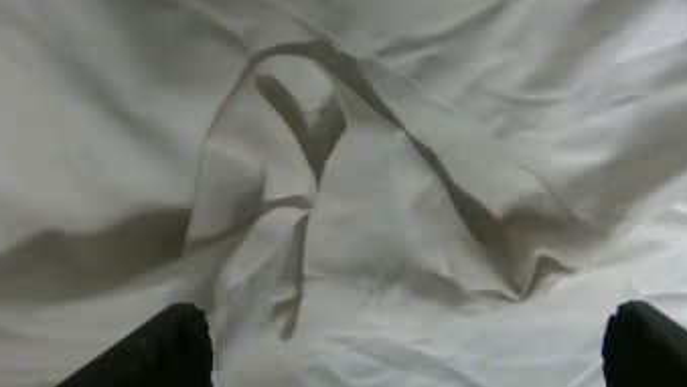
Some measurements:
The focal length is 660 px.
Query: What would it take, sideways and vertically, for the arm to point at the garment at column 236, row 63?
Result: 4.2 cm left, 1.0 cm up
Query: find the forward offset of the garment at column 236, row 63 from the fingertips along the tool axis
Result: approximately 7.9 cm
